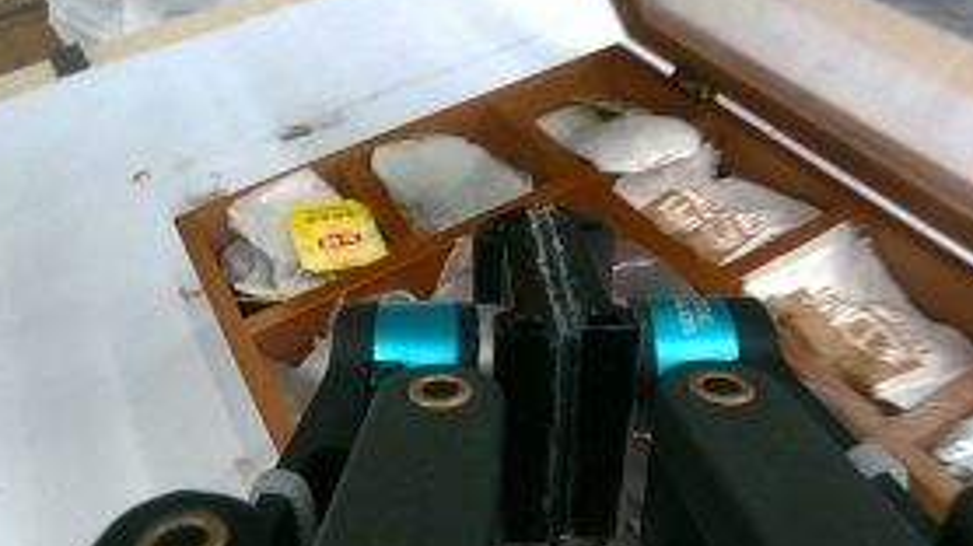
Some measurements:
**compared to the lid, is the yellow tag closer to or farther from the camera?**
farther

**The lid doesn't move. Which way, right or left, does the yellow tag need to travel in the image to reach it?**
right

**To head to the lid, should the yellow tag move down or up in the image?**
up

